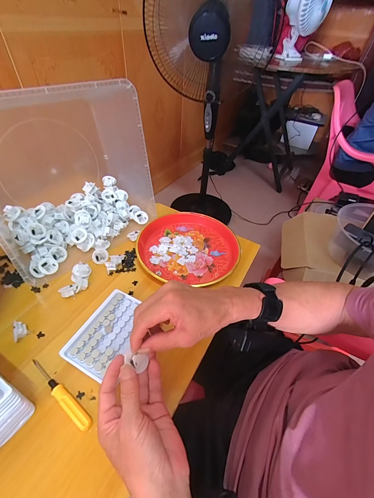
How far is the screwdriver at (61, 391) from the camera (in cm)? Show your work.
Edges: (32, 359), (89, 428)
Actual size parallel to the image plane ≈ 12.2 cm
Size in pixels = √((89 − 32)² + (428 − 359)²) = 89 px
Focal length ≈ 240 px
Distance from the camera = focal length × actual size / size in pixels = 240 × 12.2 / 89 = 32.9 cm
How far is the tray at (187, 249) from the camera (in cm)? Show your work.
Edges: (136, 249), (240, 249)
Actual size parallel to the image plane ≈ 23.6 cm
Size in pixels = 240 − 136 = 104 px
Distance from the camera = focal length × actual size / size in pixels = 240 × 23.6 / 104 = 54.5 cm
